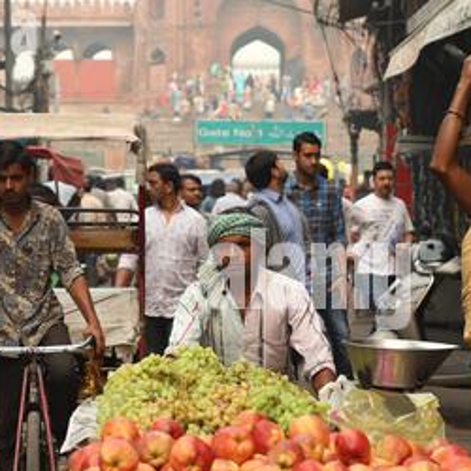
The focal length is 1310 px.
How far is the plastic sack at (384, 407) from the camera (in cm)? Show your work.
Endpoints: (323, 401), (443, 421)
Actual size ≈ 40.7 cm
Apparent size = √((443 - 323)² + (421 - 401)²) = 122 px
Distance from the camera = focal length × actual size / apparent size = 1310 × 40.7 / 122 = 437.0 cm
